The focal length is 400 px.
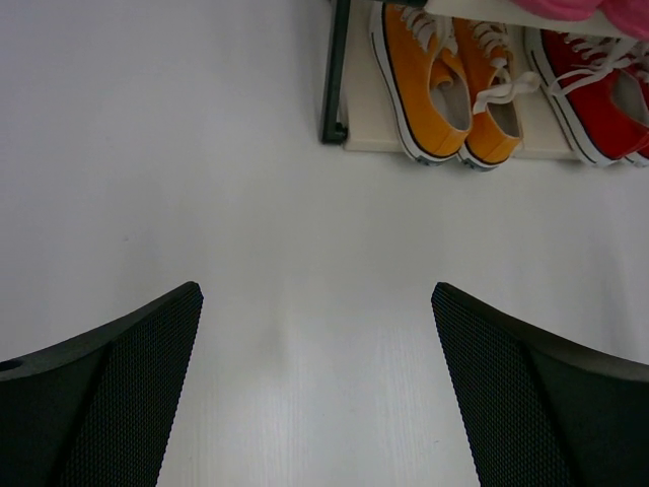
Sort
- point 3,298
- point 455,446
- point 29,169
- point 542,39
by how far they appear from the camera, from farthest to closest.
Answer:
point 542,39
point 455,446
point 29,169
point 3,298

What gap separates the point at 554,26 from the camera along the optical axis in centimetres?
28.4

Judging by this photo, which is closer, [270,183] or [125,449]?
[125,449]

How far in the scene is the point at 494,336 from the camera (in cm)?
10.1

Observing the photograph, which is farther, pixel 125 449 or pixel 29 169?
pixel 29 169

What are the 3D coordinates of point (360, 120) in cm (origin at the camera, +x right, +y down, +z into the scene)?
(3.9, -14.1, 44.8)

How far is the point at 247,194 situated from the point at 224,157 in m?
0.048

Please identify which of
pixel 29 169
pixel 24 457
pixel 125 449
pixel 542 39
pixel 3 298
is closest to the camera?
pixel 24 457

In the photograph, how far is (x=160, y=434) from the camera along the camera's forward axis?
113mm

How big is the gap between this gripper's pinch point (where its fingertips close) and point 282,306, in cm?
26.2

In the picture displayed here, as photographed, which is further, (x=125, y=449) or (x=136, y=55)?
(x=136, y=55)

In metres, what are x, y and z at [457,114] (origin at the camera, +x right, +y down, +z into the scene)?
(0.139, -0.138, 0.416)

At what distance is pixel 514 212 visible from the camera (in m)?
0.498

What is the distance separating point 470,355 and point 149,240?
350mm

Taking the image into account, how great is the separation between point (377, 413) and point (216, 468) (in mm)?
161

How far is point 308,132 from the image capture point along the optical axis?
0.458 m

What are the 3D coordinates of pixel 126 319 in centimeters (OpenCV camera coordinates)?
(-5.4, 2.0, 10.8)

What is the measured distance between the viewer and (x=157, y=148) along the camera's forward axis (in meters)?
0.414

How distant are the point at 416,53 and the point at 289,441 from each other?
1.366 feet

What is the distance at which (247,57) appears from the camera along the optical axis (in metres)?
0.464

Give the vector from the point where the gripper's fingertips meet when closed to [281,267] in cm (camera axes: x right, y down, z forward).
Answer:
(-4.2, 0.4, 26.5)

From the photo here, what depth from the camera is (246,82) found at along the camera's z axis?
17.93 inches

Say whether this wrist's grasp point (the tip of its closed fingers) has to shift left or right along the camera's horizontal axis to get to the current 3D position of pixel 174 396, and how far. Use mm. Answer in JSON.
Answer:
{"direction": "left", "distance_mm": 44}

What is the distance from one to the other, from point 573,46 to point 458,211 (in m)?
0.262

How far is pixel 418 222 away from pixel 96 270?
33.9 cm

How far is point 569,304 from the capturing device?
0.485 meters

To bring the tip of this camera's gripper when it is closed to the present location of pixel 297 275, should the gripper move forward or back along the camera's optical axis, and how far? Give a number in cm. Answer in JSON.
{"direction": "forward", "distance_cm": 26.7}
